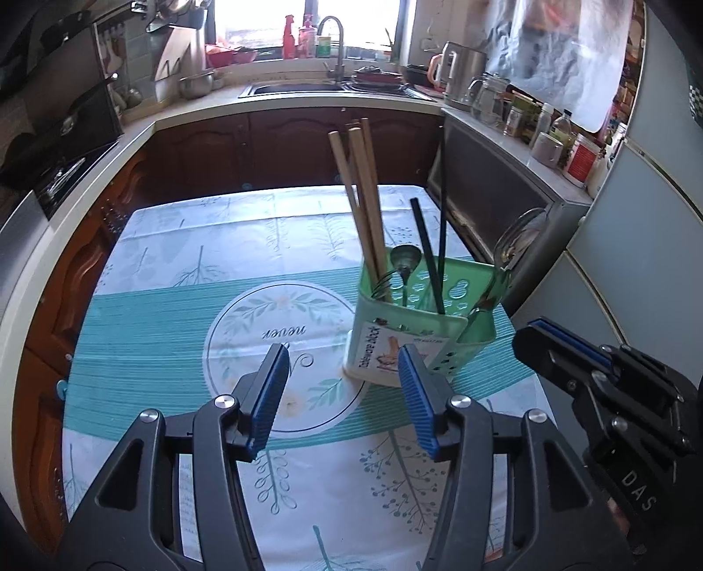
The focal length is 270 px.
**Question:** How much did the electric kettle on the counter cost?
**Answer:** Can't tell from the photo.

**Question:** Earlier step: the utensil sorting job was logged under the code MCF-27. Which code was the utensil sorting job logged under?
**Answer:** The job was logged under MCF-27.

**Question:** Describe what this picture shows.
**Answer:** A robot gripper is over a table with a patterned teal and white tablecloth, where a green holder of chopsticks and utensils stands, with kitchen counters, a sink and a window behind.

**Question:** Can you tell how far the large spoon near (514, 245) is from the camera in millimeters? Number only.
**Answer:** 151

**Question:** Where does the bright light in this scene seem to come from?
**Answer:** It comes from the window behind the sink, which looks overexposed.

